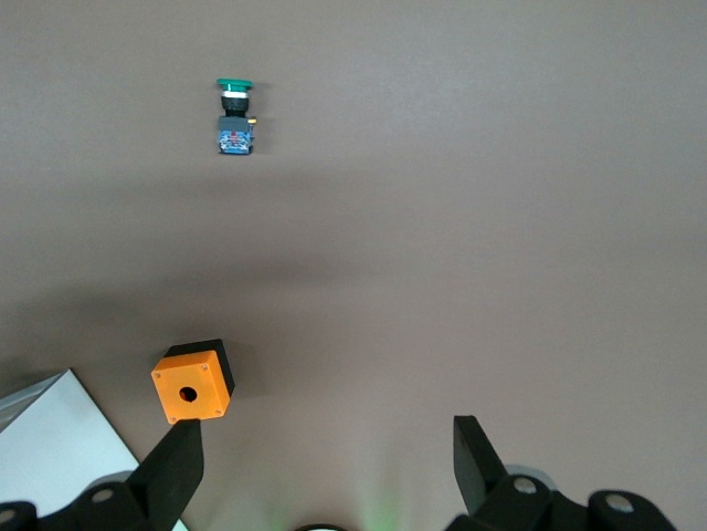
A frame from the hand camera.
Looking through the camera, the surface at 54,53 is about 0.459 m away.
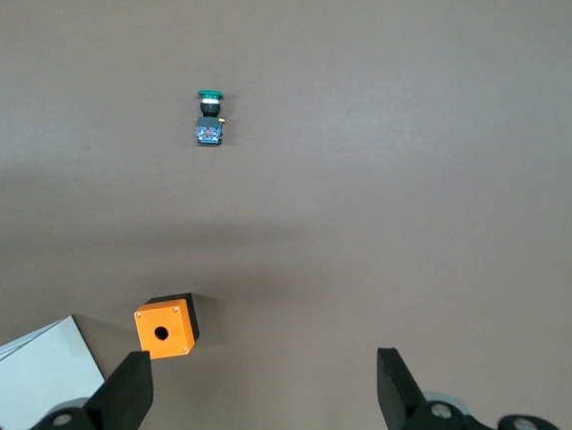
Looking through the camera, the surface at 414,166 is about 0.591 m away.
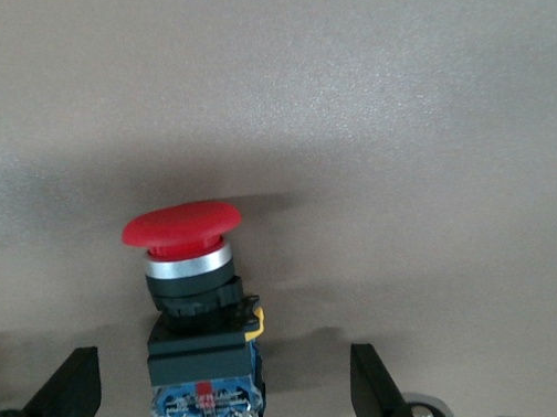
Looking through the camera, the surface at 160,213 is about 0.146 m away.
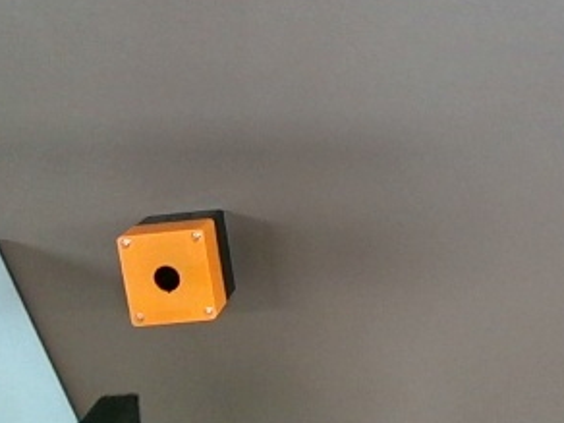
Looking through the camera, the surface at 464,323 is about 0.672 m away.
